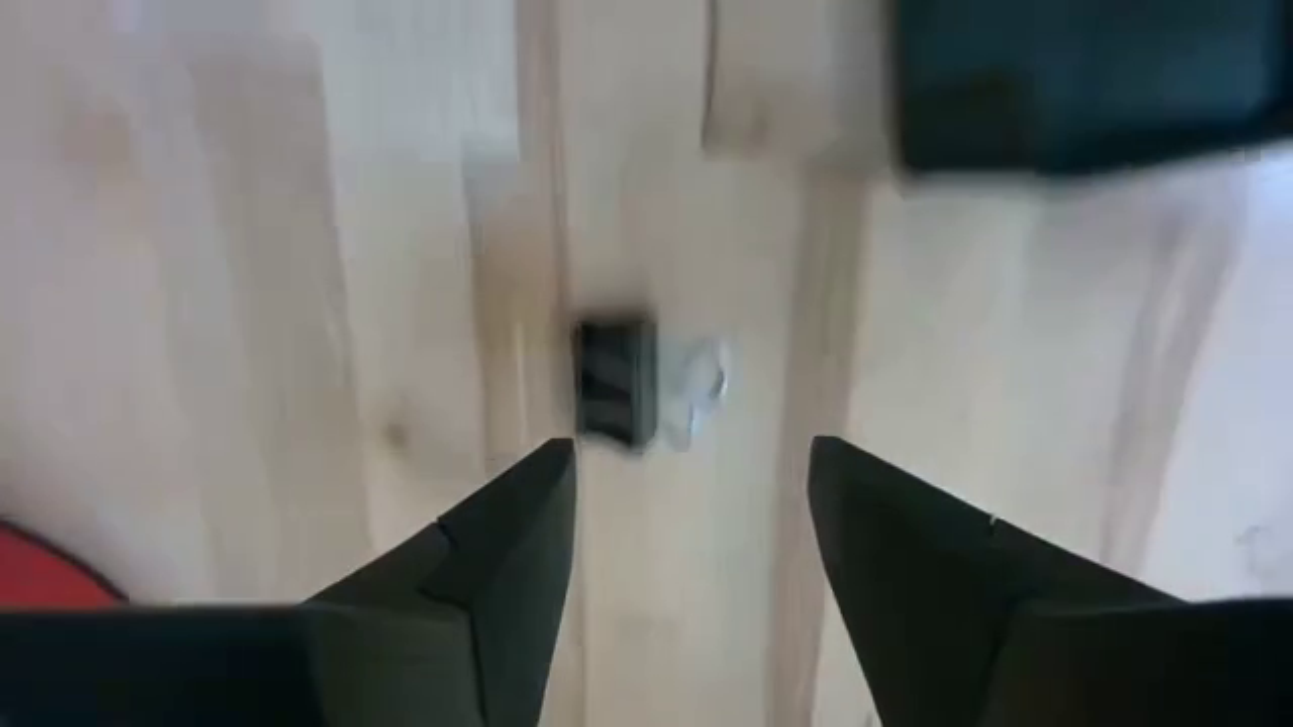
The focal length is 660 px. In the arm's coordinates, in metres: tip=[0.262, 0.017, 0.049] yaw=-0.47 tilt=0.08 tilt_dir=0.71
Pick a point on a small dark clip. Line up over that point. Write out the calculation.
Small dark clip: at (615, 380)
Going straight down, the gripper lands at: (676, 367)
Gap right in the image: about -0.016 m
Gap up in the image: about -0.002 m
Image right, in the arm's axes = (cos(yaw), sin(yaw)) = (cos(-0.47), sin(-0.47)) = (0.892, -0.453)
Image up, in the arm's axes = (-sin(yaw), cos(yaw)) = (0.453, 0.892)
Move = gap right * image right + gap up * image up = -0.016 * (0.892, -0.453) + (-0.002) * (0.453, 0.892) = (-0.015, 0.005) m
Goal = tip + move = (0.262, 0.017) + (-0.015, 0.005) = (0.247, 0.022) m
Length of the move = sqrt((-0.015)^2 + 0.005^2) = 0.016 m
Lined up before moving (within 0.02 m)? 0.016 < 0.02, so yes
